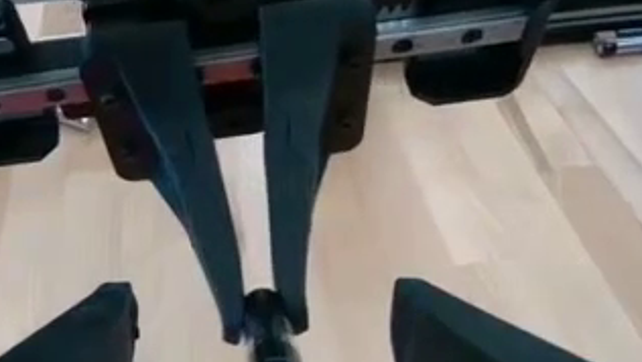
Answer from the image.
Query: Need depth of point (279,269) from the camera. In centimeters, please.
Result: Estimated at 14.8 cm.
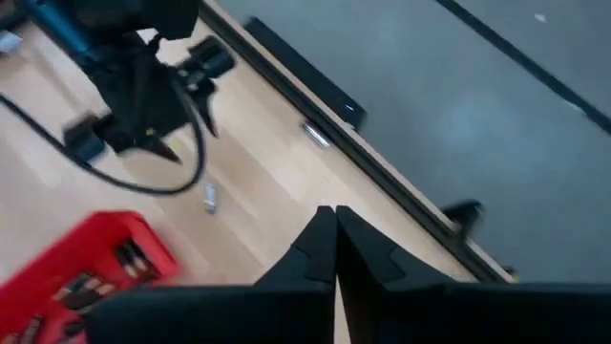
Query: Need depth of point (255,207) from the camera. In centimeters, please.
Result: Estimated at 43.8 cm.
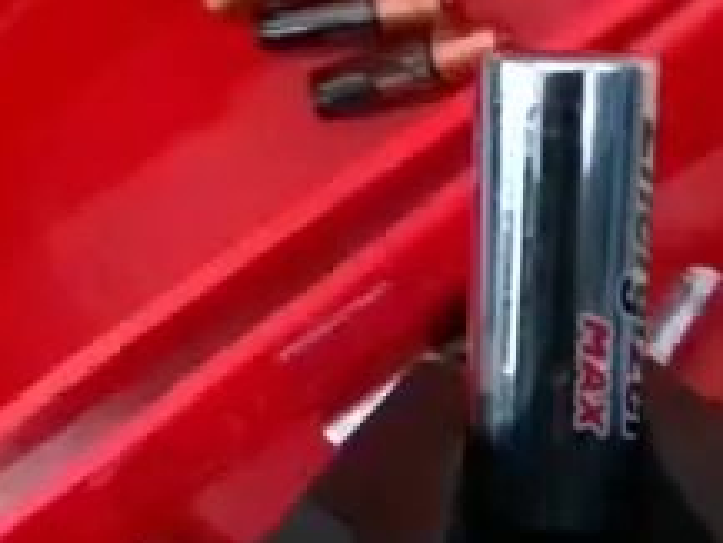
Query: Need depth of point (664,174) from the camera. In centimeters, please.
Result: Estimated at 24.0 cm.
